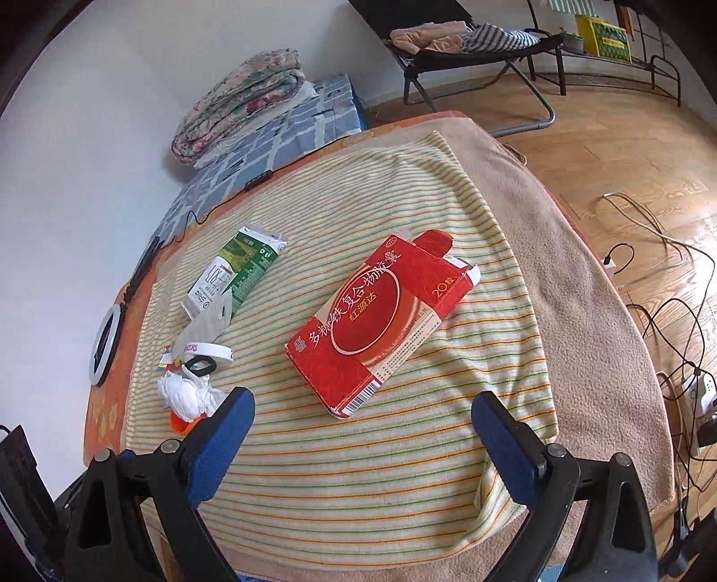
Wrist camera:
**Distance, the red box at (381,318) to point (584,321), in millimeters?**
156 millimeters.

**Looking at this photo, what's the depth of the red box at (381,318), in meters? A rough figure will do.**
0.20 meters.

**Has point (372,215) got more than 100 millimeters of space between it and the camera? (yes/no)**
Yes.

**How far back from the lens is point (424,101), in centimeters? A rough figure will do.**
113 centimeters.

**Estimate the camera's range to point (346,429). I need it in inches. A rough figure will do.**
7 inches.

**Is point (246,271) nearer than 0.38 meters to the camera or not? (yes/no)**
Yes.

